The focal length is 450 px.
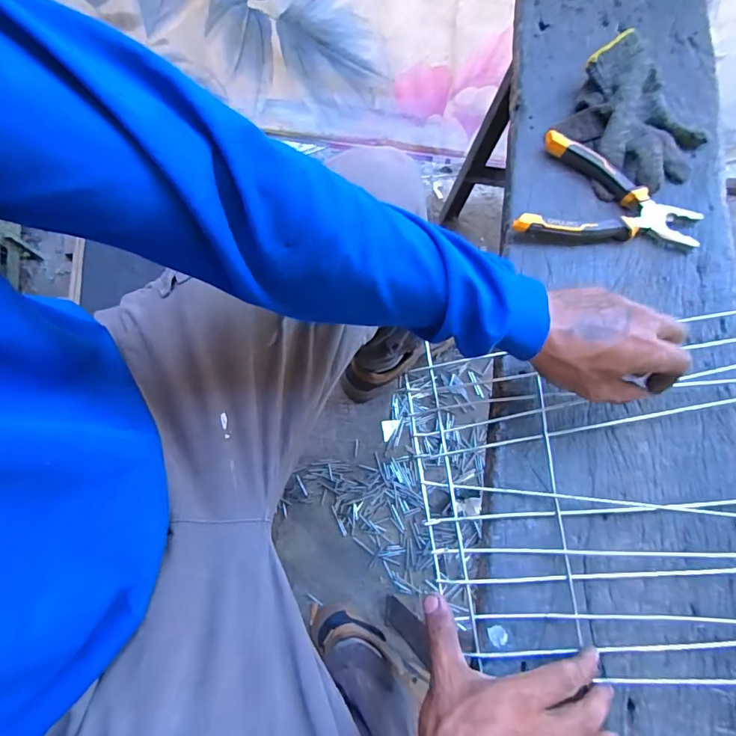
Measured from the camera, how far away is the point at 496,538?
0.411m

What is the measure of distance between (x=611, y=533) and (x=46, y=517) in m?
0.433

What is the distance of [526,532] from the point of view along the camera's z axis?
1.351 feet

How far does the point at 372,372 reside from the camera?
0.764m

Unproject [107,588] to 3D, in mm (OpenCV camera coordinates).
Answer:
(-167, 141, 291)

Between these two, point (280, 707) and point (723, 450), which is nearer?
point (280, 707)

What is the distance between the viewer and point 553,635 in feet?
1.286

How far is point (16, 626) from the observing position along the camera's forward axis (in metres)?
0.231

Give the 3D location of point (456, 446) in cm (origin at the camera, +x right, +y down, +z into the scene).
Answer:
(16.2, 14.4, 82.8)

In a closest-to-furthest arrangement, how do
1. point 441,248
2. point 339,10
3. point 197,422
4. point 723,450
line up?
point 441,248 < point 197,422 < point 723,450 < point 339,10

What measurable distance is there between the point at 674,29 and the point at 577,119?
0.239 metres

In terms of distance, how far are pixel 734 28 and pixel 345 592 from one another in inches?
45.79

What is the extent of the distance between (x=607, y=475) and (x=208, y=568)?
36.2 centimetres

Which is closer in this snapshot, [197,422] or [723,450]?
[197,422]

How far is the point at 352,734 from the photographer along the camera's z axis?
35.4 centimetres

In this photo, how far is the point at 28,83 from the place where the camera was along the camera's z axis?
0.175 m

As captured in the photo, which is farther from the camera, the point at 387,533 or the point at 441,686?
the point at 387,533

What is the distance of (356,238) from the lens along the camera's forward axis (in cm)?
27.9

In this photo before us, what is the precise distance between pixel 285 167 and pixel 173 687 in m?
0.361

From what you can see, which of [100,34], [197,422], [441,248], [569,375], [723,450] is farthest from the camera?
[723,450]

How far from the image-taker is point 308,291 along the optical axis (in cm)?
30.0

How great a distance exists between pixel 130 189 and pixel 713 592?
1.748ft

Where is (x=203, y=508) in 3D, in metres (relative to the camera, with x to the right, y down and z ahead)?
(-0.135, 0.115, 0.373)
